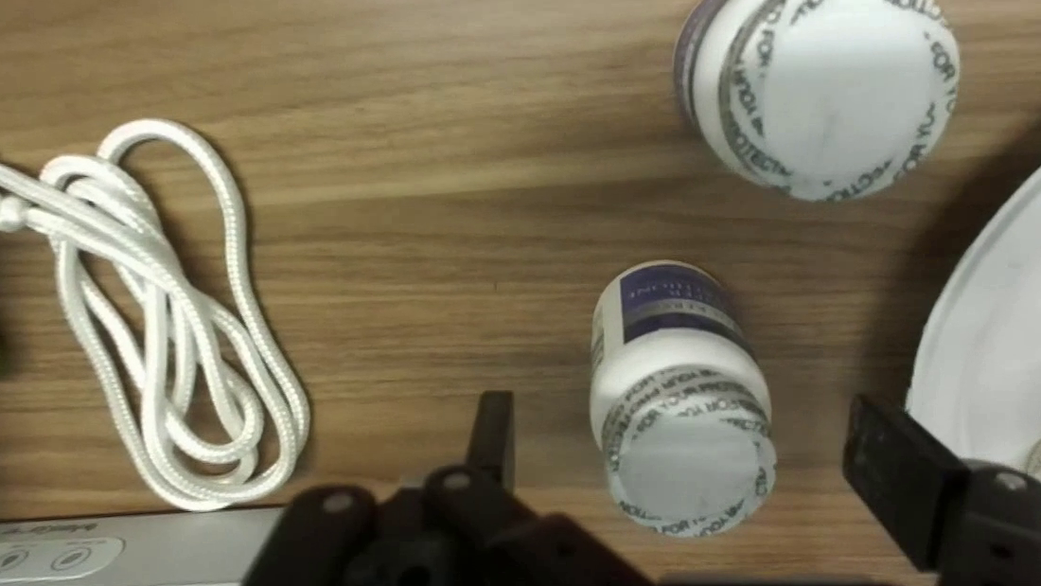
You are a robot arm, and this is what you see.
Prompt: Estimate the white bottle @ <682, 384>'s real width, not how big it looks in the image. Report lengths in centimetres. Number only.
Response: 4.3

